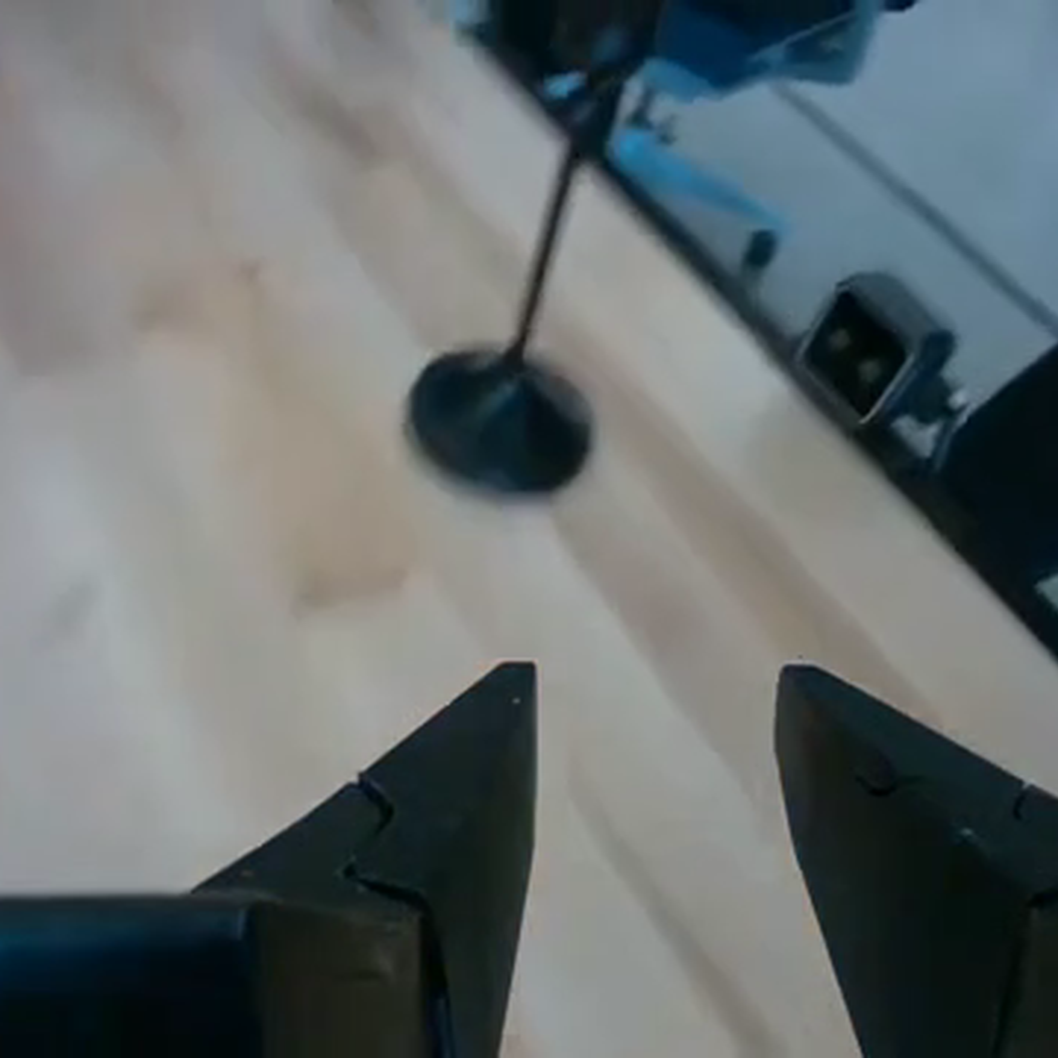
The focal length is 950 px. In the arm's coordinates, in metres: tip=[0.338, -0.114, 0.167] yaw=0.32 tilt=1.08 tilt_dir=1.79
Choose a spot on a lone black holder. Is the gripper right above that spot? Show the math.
Lone black holder: pixel (504, 412)
Going straight down, the gripper lands at: (495, 1048)
Gap right in the image ~ -0.012 m
Gap up in the image ~ 0.189 m
Image right, in the arm's axes = (cos(yaw), sin(yaw)) = (cos(0.32), sin(0.32)) = (0.949, 0.315)
Image up, in the arm's axes = (-sin(yaw), cos(yaw)) = (-0.315, 0.949)
Move = gap right * image right + gap up * image up = -0.012 * (0.949, 0.315) + 0.189 * (-0.315, 0.949) = (-0.071, 0.176) m
New position = tip + move = (0.338, -0.114) + (-0.071, 0.176) = (0.267, 0.062) m
Distance to move = sqrt((-0.071)**2 + 0.176**2) = 0.190 m
Lined up (within 0.02 m)? 0.190 >= 0.02, so no
